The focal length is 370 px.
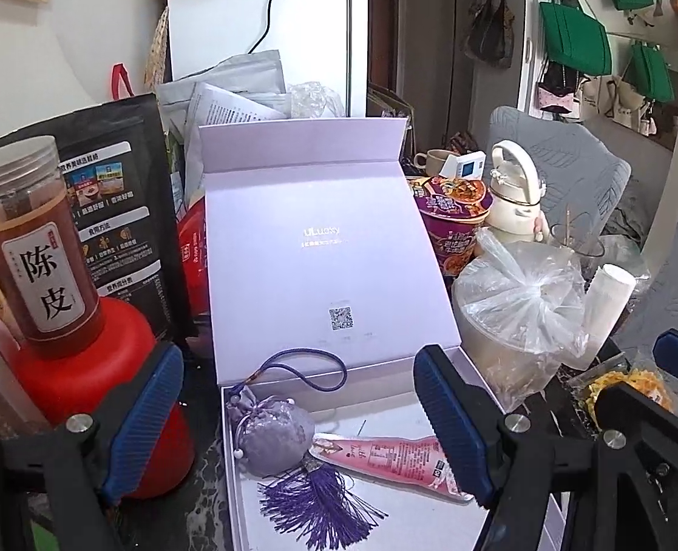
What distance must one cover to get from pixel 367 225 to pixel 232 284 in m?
0.15

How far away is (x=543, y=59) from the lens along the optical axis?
1466 millimetres

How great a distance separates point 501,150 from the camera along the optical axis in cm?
48.4

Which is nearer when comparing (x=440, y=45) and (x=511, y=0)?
(x=511, y=0)

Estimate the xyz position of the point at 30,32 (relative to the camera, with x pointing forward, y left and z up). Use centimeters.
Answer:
(28.0, 39.6, 31.6)

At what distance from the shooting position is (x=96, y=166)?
0.744 feet

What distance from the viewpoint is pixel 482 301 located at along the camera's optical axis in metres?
0.34

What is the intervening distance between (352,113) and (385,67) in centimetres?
306.5

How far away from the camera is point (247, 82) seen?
45.7 cm

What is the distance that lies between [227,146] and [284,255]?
13.0cm

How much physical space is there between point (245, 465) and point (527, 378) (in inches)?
10.56

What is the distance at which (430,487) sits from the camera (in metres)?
0.27

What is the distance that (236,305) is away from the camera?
0.31 m

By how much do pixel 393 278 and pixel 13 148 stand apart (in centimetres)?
32.0

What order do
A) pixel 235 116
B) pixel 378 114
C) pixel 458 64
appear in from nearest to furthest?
1. pixel 235 116
2. pixel 378 114
3. pixel 458 64

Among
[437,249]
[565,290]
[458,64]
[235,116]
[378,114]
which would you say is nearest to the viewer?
[565,290]

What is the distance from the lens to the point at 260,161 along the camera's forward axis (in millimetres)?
376

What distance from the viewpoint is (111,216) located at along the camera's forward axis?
24.5 cm

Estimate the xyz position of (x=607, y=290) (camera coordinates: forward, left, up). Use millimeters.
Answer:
(327, -292, -22)

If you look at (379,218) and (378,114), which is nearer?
(379,218)

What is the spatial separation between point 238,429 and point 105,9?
0.77 meters

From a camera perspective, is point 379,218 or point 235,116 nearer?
point 379,218

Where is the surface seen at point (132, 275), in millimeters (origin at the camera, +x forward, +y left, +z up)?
(269, 167, -2)
